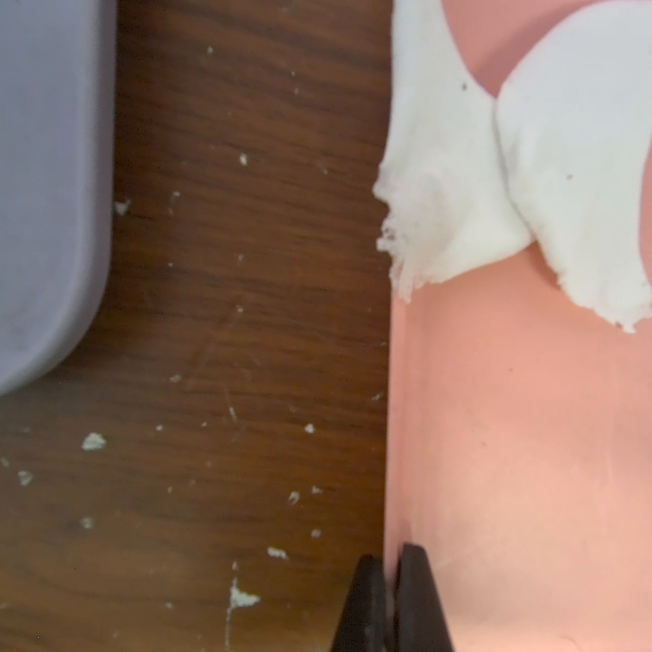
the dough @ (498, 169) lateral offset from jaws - right: 30 millimetres
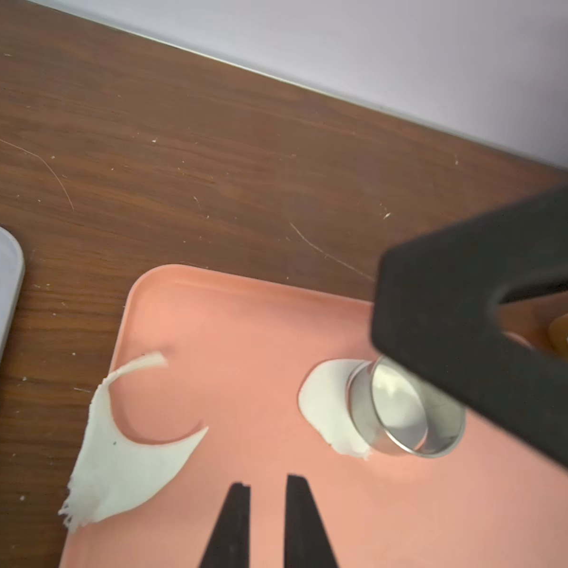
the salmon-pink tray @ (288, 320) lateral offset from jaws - right: 31 millimetres
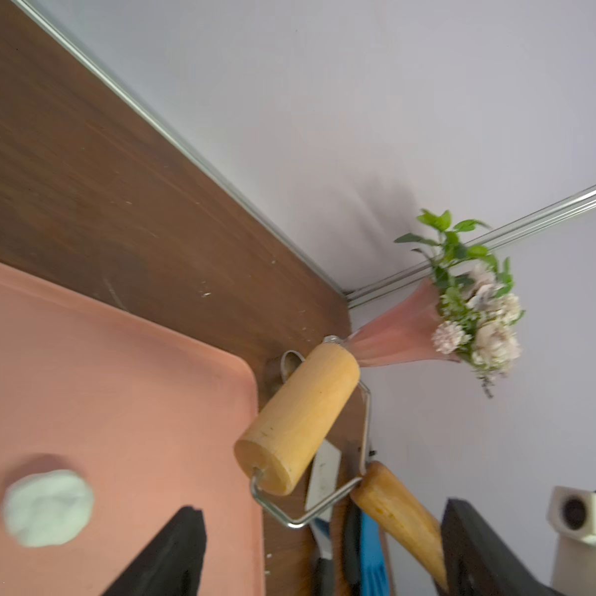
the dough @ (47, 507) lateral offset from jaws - left: 164 millimetres
